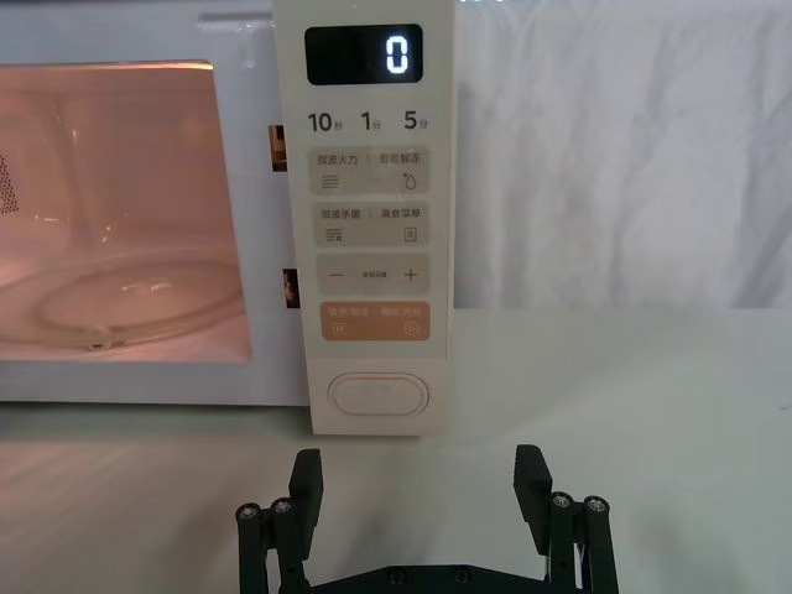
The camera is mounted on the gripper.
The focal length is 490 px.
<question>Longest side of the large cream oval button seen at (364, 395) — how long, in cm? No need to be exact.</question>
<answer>6 centimetres</answer>
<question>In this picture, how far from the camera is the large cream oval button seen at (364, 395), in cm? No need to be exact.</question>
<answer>28 centimetres</answer>
